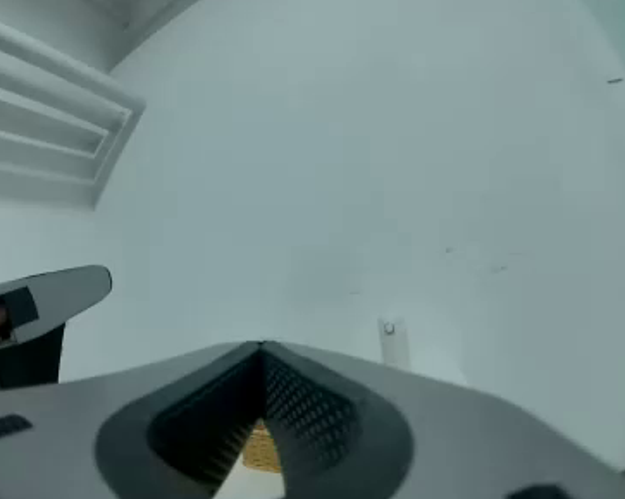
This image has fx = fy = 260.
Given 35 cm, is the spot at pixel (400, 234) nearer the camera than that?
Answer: Nope.
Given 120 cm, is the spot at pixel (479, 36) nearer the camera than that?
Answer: Yep.
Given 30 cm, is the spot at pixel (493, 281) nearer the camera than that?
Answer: Nope.
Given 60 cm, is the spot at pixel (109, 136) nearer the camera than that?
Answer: Nope.
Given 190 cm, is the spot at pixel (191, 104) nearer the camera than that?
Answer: Yep.
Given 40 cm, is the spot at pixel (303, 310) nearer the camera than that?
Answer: Nope.
